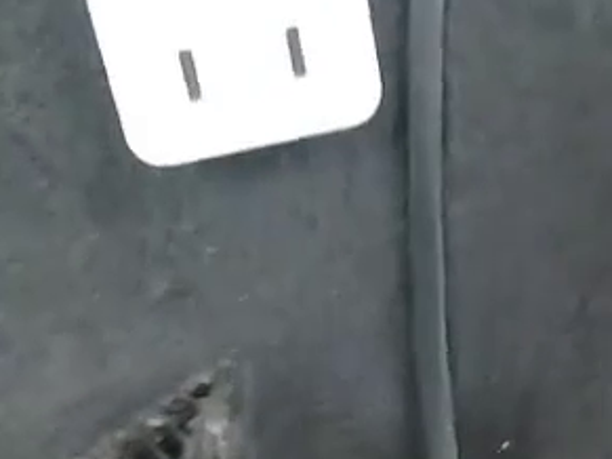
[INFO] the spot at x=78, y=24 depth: 124 millimetres
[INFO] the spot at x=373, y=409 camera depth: 149 millimetres
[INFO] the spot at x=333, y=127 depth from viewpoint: 128 millimetres
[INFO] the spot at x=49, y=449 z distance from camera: 143 millimetres
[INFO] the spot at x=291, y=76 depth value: 125 millimetres
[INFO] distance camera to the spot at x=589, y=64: 135 millimetres
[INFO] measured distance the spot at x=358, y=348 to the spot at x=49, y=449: 49 millimetres
